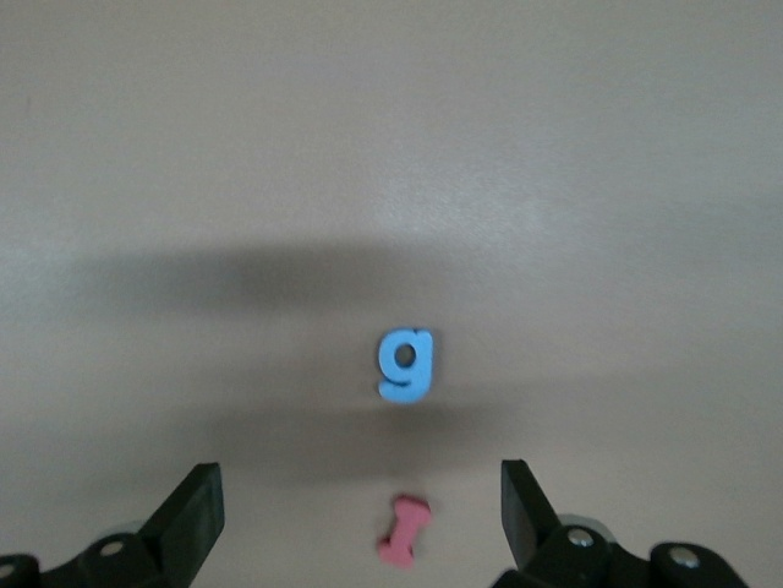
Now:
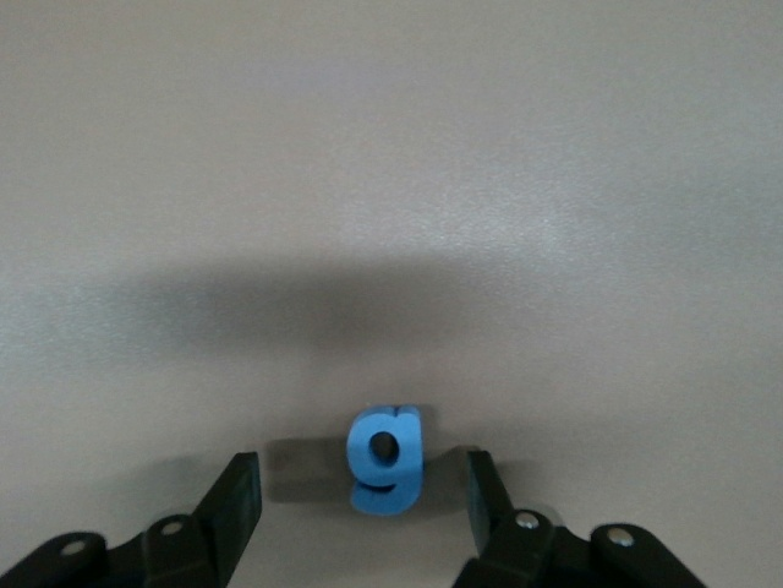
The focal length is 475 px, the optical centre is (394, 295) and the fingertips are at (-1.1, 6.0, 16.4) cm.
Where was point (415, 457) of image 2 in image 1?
[427, 363]
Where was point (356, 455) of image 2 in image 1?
[385, 356]
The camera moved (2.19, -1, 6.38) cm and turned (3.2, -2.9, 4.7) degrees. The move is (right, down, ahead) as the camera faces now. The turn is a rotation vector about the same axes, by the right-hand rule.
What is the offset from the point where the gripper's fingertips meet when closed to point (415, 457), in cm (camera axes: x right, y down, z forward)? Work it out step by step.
Same point in image 1: (427, 363)
Lens distortion: small
With the camera's turn undone = (427, 363) rotated by (-3.2, 2.9, -4.7) degrees = (458, 387)
Shift in y = 387 − 457 = -70 px
Pixels from centre = 387 − 295 = 92 px
Depth = (focal length × move down − pixels from centre × move ahead) ÷ shift = (475 × (-1) − 92 × 6.38) ÷ (-70) = (-475 − 586.96) ÷ (-70) = -1061.96 ÷ (-70) = 15.2 cm
Right of the camera = (x − centre x) × depth ÷ focal length = (415 − 394) × 15.2 ÷ 475 = 0.7 cm
Down from the camera = (y − centre y) × depth ÷ focal length = (457 − 295) × 15.2 ÷ 475 = 5.2 cm
From the fingertips = (right, down, depth) − fingertips = (0.7, 5.2, 15.2) − (-1.1, 6.0, 16.4) = (1.8, -0.8, -1.2) cm
Between the fingers? yes
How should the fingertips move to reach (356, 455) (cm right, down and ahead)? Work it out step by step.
Same point in image 1: (385, 356)
Lens distortion: small
With the camera's turn undone = (385, 356) rotated by (-3.2, 2.9, -4.7) degrees = (415, 383)
Shift in y = 383 − 455 = -72 px
Pixels from centre = 383 − 295 = 88 px
Depth = (focal length × move down − pixels from centre × move ahead) ÷ shift = (475 × (-1) − 88 × 6.38) ÷ (-72) = (-475 − 561.44) ÷ (-72) = -1036.44 ÷ (-72) = 14.4 cm
Right of the camera = (x − centre x) × depth ÷ focal length = (356 − 394) × 14.4 ÷ 475 = -1.2 cm
Down from the camera = (y − centre y) × depth ÷ focal length = (455 − 295) × 14.4 ÷ 475 = 4.9 cm
From the fingertips = (right, down, depth) − fingertips = (-1.2, 4.9, 14.4) − (-1.1, 6.0, 16.4) = (-0.1, -1.1, -2.0) cm
Between the fingers? maybe
